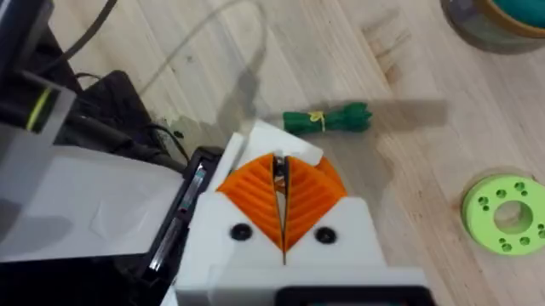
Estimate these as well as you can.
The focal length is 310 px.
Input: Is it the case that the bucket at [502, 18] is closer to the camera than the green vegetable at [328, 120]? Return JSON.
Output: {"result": true}
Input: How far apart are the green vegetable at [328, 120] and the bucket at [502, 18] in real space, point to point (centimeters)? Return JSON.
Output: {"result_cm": 17.6}
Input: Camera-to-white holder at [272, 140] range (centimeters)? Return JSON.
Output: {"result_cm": 22.1}
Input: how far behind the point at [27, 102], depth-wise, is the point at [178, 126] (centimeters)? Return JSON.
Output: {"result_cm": 27.9}
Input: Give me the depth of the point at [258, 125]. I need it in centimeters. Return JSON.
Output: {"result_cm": 22.3}
